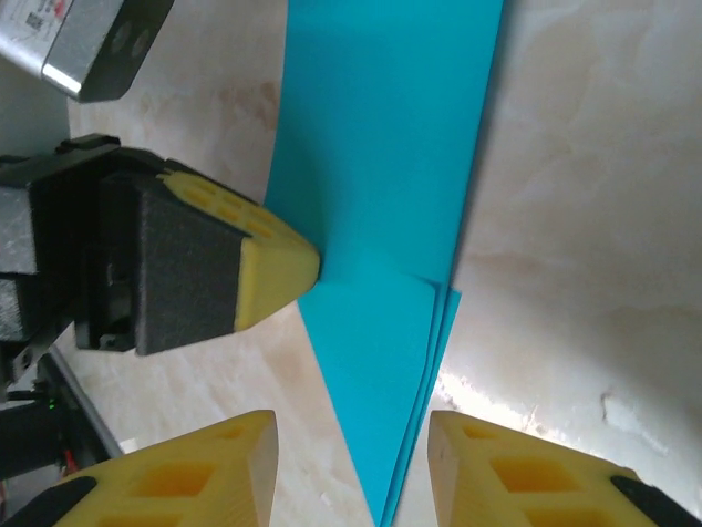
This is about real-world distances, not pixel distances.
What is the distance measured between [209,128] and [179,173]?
0.255ft

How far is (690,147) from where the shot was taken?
0.094 meters

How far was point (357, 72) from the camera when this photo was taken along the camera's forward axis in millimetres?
157

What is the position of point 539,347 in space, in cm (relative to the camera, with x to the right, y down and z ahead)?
(5.2, 2.3, 11.8)

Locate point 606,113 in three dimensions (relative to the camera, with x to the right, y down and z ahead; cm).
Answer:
(6.2, -3.6, 10.5)

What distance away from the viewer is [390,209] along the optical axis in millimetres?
150

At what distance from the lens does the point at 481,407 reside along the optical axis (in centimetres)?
13.1

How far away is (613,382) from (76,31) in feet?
0.546

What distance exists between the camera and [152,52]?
27.0 cm

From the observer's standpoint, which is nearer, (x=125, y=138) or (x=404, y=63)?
(x=404, y=63)

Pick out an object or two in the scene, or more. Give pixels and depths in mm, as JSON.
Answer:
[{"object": "paper", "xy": [384, 142], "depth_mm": 150}]

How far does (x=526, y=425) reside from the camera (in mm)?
122

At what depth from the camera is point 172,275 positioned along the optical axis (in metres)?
0.138

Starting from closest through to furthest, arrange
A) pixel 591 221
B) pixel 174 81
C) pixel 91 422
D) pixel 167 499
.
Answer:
1. pixel 167 499
2. pixel 591 221
3. pixel 174 81
4. pixel 91 422

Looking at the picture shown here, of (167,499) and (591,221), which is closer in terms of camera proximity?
(167,499)

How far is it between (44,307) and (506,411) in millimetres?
135

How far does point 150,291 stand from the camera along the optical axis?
139mm

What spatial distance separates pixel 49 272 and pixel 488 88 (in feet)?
0.437
